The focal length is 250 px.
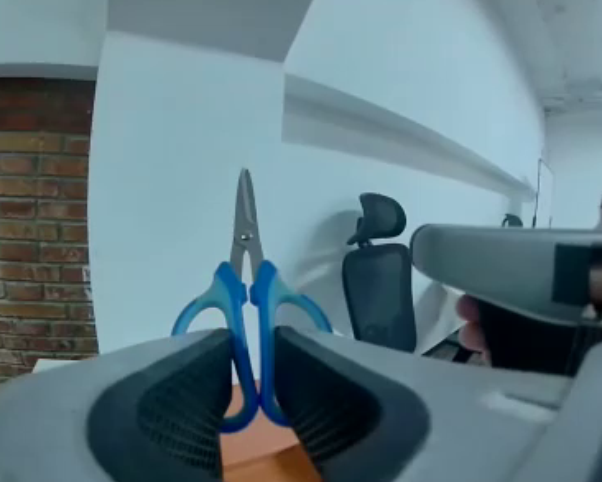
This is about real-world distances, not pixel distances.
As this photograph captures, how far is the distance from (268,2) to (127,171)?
1.517 feet

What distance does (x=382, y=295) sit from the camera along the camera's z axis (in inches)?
35.52

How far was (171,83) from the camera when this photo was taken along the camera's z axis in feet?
1.314

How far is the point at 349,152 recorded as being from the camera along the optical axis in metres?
0.937

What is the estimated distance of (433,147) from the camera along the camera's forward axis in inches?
49.82

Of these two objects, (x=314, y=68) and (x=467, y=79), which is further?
(x=467, y=79)

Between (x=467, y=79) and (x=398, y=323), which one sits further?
(x=467, y=79)

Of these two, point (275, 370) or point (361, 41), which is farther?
point (361, 41)

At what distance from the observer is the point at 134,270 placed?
0.452 meters

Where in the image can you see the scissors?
[245, 305]

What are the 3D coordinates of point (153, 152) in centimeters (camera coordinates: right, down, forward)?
(-29.1, -17.5, 41.9)

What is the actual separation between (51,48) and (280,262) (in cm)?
89.3

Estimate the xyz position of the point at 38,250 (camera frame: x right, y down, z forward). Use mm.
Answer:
(-705, 50, 457)

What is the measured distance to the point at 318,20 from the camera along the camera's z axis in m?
0.573

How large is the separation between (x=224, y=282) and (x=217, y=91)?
0.498 meters

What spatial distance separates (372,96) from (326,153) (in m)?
0.255

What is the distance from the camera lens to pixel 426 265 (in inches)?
4.44

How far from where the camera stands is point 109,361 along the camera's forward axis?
66 mm
